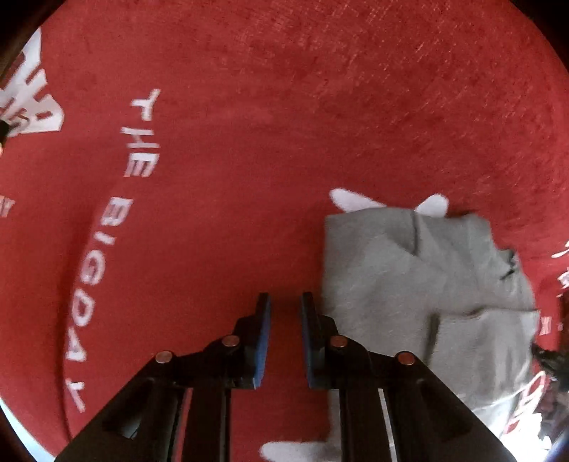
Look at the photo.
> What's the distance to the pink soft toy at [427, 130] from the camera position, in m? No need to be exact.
I can't tell, because I don't see any pink soft toy.
> At which pixel can you see the small grey garment, and how far away, in m?
[420, 295], 0.13 metres
